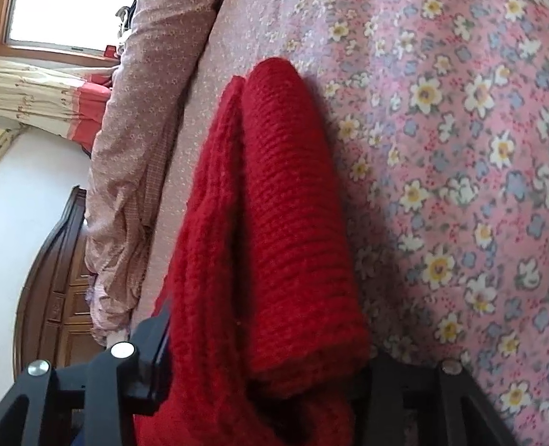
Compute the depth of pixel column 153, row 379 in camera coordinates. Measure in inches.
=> 2.7
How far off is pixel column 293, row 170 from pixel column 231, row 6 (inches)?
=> 15.9
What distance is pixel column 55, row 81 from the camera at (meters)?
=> 1.755
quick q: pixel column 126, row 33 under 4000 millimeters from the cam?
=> Yep
